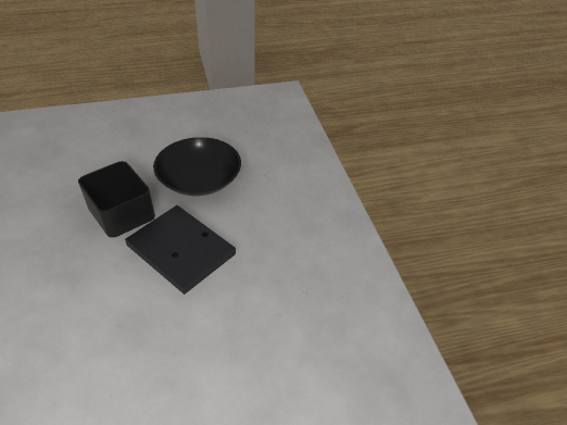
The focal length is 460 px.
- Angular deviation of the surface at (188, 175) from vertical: 90°
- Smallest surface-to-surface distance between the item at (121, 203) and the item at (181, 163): 0.8 inches
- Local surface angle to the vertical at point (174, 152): 37°
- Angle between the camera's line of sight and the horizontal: 44°
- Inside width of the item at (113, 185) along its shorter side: 2.2 inches
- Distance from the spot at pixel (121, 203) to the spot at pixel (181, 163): 3.8 inches
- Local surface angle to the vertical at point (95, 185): 0°
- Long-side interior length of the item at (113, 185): 2.6 inches
